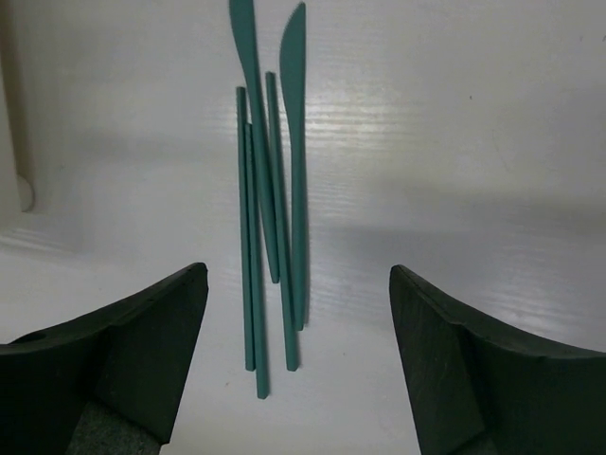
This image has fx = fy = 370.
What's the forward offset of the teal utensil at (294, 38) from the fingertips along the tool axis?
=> 12.6 centimetres
